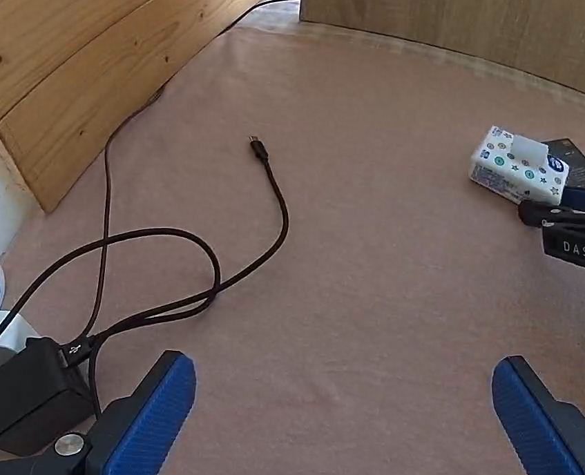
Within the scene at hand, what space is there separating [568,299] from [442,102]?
0.222 metres

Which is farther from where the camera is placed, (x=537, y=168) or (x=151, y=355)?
(x=537, y=168)

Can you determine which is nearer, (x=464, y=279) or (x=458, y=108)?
(x=464, y=279)

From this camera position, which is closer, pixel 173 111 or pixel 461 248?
pixel 461 248

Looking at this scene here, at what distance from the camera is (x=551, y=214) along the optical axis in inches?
9.48

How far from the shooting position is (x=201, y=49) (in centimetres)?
44.3

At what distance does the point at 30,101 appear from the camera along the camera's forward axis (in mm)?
255

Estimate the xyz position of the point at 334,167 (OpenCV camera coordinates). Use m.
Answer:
(0.032, -0.054, 0.325)

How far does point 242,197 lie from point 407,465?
0.690 ft

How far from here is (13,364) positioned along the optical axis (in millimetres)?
192

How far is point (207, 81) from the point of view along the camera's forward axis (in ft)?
1.314

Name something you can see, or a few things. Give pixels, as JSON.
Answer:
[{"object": "loose cable", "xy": [286, 224]}]

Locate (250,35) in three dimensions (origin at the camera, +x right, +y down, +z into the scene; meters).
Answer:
(-0.054, -0.236, 0.458)

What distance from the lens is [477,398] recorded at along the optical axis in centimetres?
21.5

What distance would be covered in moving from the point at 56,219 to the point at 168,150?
0.111 meters

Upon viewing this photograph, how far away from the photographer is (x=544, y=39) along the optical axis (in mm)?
384

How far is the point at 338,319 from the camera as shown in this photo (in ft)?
0.820

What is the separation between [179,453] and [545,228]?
0.247 m
